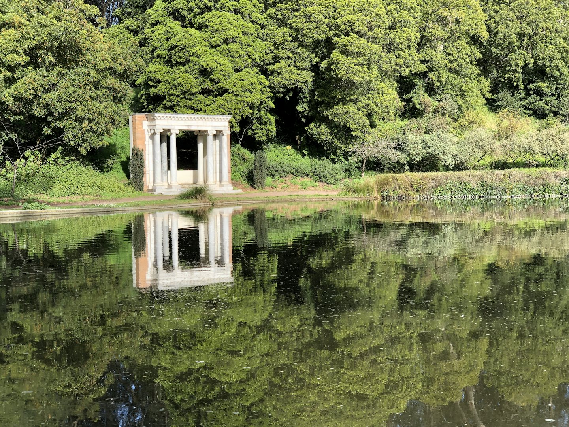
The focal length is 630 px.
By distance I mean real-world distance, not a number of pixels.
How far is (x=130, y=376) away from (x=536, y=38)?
62123mm

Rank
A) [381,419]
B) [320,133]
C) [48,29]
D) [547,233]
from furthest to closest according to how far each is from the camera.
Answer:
[320,133] → [48,29] → [547,233] → [381,419]

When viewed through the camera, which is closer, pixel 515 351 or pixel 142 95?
pixel 515 351

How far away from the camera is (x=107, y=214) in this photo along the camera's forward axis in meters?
28.7

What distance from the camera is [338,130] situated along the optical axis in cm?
4681

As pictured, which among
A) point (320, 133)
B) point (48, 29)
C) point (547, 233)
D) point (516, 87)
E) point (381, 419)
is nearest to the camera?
point (381, 419)

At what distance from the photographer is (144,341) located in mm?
7832

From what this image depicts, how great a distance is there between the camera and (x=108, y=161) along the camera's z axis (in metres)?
40.9

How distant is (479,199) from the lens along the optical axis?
37.5 meters

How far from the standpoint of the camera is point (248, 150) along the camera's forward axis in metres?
48.2

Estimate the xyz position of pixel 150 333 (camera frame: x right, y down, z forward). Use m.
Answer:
(-1.72, 1.55, 8.15)

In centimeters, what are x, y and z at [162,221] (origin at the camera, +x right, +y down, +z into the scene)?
(-474, 30, 2458)

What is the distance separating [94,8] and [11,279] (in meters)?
30.0

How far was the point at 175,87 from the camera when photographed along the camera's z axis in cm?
4172

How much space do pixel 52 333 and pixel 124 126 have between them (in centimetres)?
4050

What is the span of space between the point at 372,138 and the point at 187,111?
1354 cm

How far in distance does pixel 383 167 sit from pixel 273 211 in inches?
819

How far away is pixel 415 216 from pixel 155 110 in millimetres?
23628

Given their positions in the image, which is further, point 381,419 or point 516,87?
point 516,87

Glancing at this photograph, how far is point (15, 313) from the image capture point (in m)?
9.43

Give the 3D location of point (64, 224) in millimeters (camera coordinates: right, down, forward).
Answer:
(-8229, 421, 23703)

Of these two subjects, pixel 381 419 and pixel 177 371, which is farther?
pixel 177 371

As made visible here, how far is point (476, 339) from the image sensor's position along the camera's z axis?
762cm
